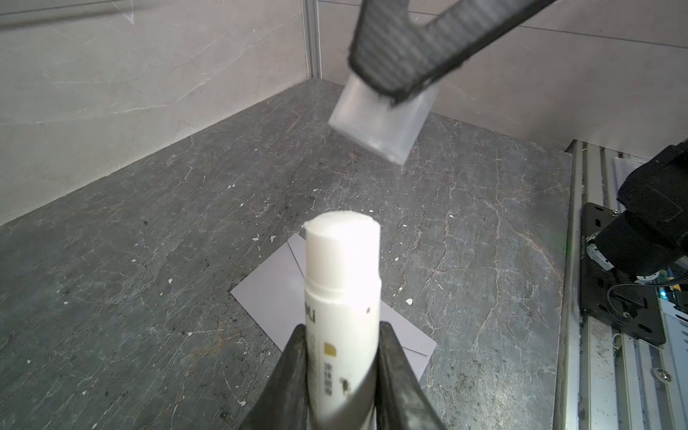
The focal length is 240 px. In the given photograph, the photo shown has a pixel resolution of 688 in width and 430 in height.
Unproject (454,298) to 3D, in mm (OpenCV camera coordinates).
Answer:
(134, 108, 292)

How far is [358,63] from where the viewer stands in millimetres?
57

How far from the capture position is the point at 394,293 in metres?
0.295

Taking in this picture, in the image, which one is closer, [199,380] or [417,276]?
[199,380]

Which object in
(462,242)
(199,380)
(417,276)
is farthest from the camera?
(462,242)

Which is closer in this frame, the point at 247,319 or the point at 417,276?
the point at 247,319

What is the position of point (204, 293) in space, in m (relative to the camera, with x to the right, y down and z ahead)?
(-0.172, 0.103, 0.295)

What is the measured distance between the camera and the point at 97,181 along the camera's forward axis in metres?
0.435

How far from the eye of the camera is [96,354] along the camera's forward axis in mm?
251

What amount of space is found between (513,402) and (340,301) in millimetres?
269

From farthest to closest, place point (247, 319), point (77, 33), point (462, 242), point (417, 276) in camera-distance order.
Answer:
1. point (77, 33)
2. point (462, 242)
3. point (417, 276)
4. point (247, 319)

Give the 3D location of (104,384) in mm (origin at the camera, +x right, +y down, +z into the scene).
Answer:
(-234, 165, 234)

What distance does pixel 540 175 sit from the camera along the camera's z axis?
1.463ft

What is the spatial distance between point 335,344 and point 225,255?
30.7 centimetres

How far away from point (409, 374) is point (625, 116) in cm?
68.6

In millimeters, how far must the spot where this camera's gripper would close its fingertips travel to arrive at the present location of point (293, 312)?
204

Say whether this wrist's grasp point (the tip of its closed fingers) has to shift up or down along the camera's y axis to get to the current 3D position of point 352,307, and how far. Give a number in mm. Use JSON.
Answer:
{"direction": "up", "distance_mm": 23}

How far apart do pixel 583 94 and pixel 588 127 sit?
0.068m

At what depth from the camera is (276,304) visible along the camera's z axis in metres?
0.284

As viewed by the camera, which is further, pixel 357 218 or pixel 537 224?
pixel 537 224

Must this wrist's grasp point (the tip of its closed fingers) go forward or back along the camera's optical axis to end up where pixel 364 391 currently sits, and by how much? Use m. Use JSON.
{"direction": "back", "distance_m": 0.018}

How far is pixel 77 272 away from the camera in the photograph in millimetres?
313

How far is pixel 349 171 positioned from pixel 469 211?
214mm

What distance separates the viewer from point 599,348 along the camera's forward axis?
25.5 centimetres

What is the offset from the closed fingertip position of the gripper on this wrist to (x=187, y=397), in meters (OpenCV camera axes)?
(-0.147, 0.121, 0.134)

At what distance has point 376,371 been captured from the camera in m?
0.079

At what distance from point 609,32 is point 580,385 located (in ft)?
1.751
